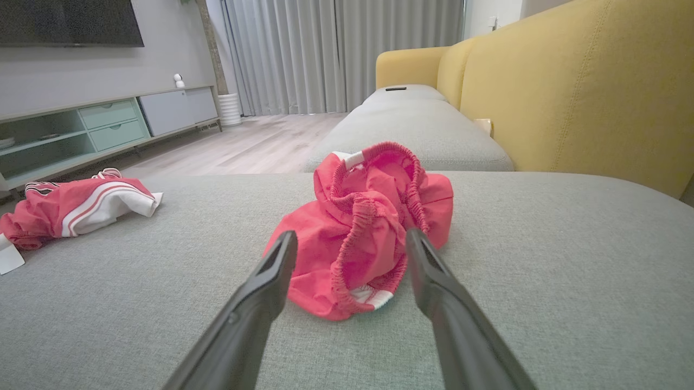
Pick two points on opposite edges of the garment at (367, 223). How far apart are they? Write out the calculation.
Actual size ≈ 16.3 cm
Endpoints: (304, 309), (416, 157)
Apparent size = √((416 - 304)² + (309 - 157)²) = 189 px
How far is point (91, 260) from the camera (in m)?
0.30
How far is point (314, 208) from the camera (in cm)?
27.6
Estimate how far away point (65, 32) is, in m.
1.76
